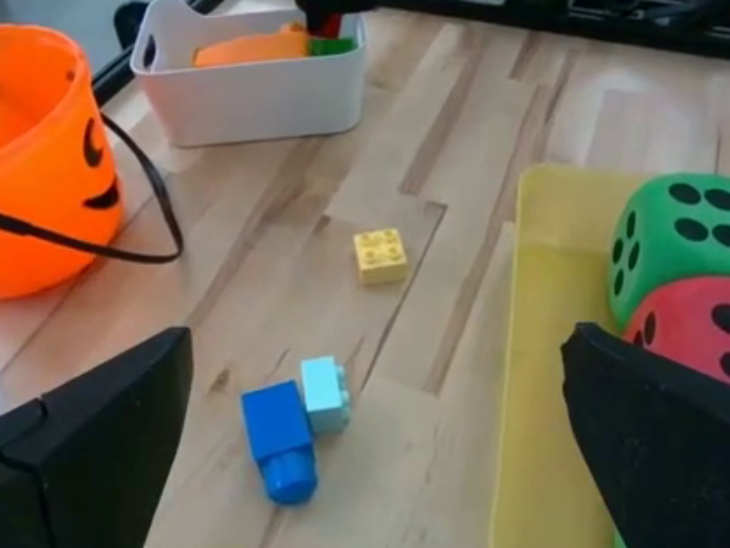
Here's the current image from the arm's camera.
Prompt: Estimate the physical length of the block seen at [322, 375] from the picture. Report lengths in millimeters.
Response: 42 mm

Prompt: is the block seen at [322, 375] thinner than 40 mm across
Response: yes

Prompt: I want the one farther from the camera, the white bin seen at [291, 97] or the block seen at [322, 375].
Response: the white bin

